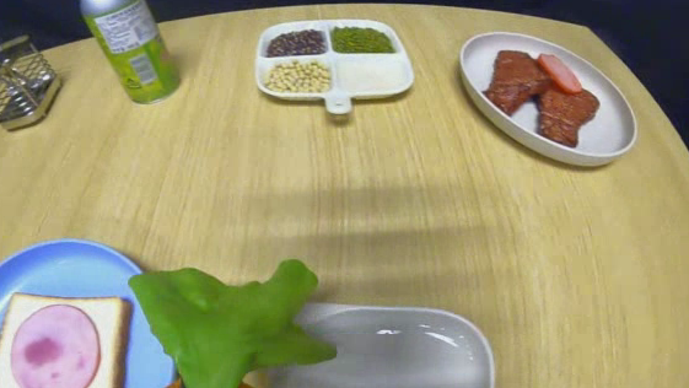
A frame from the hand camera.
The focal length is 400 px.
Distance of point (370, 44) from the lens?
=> Point (370, 44) sits about 0.426 meters away.
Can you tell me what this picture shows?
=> A light wood table holds several dishes of food, including a divided tray of beans, a plate of brown meat-like pieces and a slice of bread on a blue plate, along with a green can and a bright green leafy-looking item.
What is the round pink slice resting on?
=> A slice of bread
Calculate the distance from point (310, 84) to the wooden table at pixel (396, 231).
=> About 0.193 meters.
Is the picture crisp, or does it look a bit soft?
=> It looks a bit soft, with fine details such as the print on the can blurred.
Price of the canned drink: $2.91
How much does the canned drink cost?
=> The canned drink costs $2.91.
